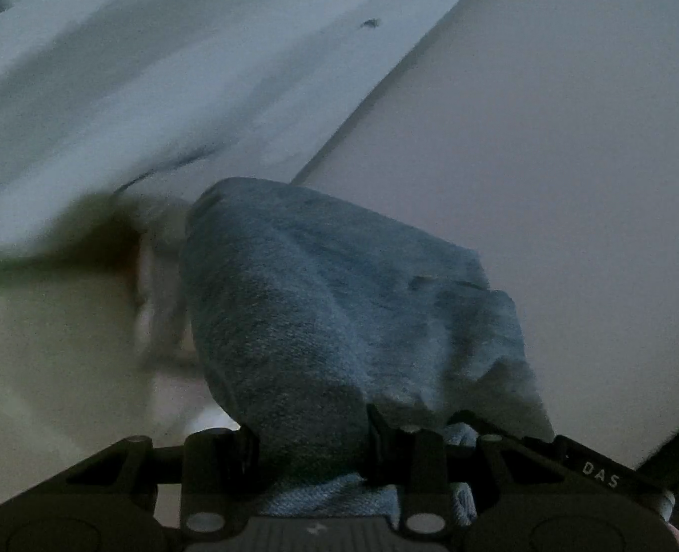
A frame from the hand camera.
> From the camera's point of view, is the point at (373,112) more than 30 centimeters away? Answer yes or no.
Yes.
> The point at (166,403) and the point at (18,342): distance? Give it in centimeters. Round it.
Around 18 centimeters.
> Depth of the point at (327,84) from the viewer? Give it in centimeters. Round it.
Around 49 centimeters.
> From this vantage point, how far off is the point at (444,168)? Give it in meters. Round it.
Around 0.48 meters.
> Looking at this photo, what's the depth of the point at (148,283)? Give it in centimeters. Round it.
Around 37 centimeters.
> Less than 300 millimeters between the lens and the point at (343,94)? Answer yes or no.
No.
